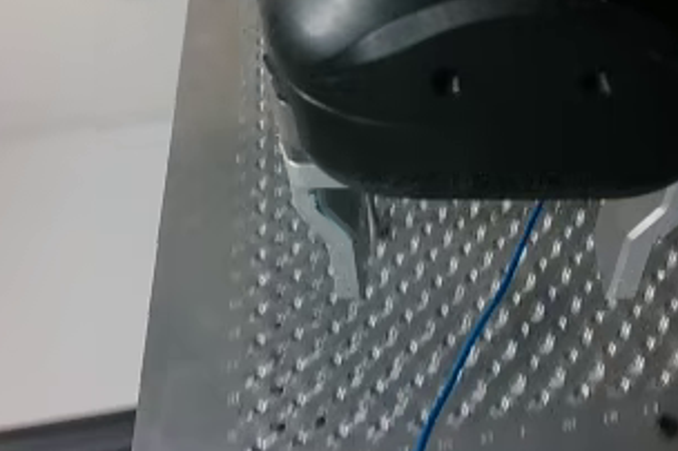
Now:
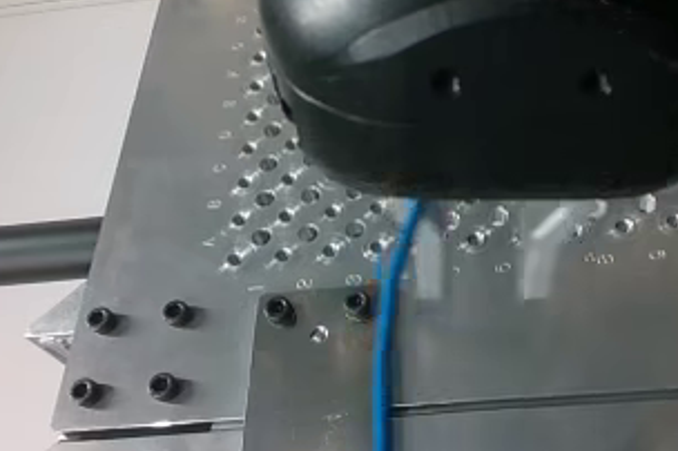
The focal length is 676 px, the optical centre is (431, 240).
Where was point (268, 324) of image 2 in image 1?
out of view
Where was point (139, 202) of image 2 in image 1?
[165, 400]
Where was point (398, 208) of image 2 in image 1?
[393, 389]
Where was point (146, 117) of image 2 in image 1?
[162, 316]
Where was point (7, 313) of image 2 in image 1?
out of view
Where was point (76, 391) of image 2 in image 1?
out of view
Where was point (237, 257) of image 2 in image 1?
[258, 447]
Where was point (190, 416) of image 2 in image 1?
out of view
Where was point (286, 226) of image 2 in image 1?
[298, 413]
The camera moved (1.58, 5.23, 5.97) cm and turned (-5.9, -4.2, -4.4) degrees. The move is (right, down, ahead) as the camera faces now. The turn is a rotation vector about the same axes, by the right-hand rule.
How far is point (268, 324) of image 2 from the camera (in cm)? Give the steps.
In image 1: out of view, so can't triangulate
Estimated depth ≈ 26.0 cm
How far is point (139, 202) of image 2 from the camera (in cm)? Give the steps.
In image 1: (165, 400)
Lens distortion: small
Without the rotation = (165, 400) rotated by (5.9, 4.2, 4.4) degrees = (216, 307)
Shift in y = 307 - 202 = 105 px
Pixels from centre = 307 - 240 = 67 px
Depth = (focal length × move down - pixels from centre × move ahead) / shift = (676 × 5.23 - 67 × 5.97) / 105 = (3535.48 - 399.99) / 105 = 3135.49 / 105 = 29.9 cm
